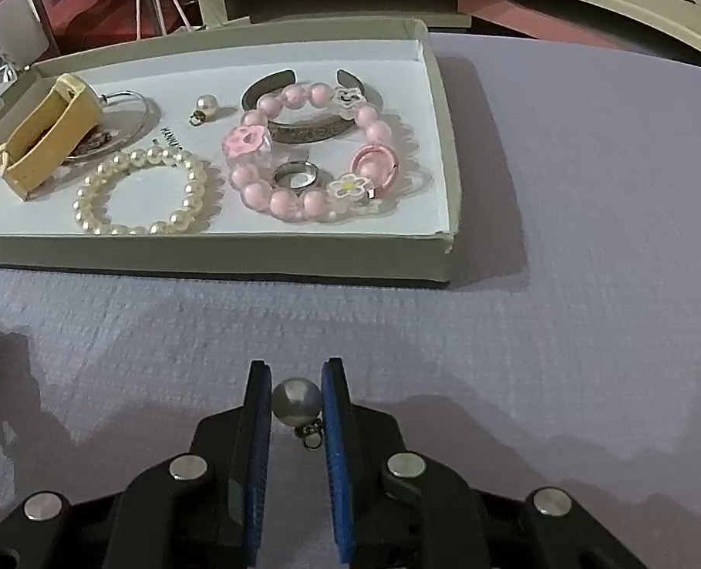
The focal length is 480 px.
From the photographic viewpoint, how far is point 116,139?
0.244m

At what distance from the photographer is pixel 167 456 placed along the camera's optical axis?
135mm

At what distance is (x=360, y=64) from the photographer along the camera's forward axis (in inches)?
10.93

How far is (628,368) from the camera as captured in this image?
146 mm

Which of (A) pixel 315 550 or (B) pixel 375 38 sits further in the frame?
(B) pixel 375 38

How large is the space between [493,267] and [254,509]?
5.19 inches

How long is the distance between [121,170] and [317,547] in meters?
0.200

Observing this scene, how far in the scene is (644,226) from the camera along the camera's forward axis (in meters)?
0.186

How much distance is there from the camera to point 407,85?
25.7 cm

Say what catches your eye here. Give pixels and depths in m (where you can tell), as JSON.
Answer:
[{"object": "ring", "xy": [296, 176]}, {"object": "grey pearl earring", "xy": [296, 401], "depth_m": 0.122}]

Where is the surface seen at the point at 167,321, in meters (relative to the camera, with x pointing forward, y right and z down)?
(0.167, -0.067, 0.014)

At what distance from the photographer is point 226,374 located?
153 millimetres

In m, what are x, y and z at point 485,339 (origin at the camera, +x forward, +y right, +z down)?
(0.158, 0.046, 0.019)

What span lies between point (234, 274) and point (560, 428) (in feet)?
0.426

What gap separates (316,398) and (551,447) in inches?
2.95

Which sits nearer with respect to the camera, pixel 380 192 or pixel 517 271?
pixel 517 271

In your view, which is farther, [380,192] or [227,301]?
[380,192]

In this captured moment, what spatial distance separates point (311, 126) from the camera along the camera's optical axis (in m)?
0.223
